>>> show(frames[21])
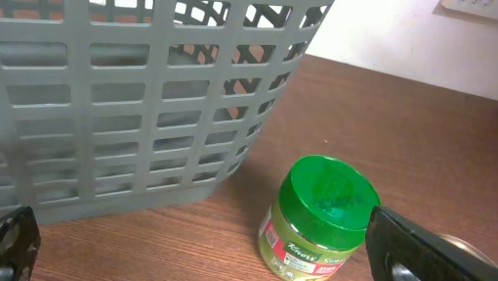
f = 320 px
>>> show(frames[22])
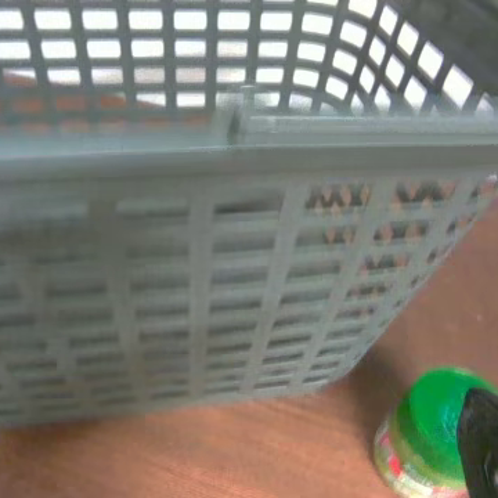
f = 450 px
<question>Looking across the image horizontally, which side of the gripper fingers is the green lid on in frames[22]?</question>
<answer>right</answer>
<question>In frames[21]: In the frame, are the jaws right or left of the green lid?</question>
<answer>left</answer>
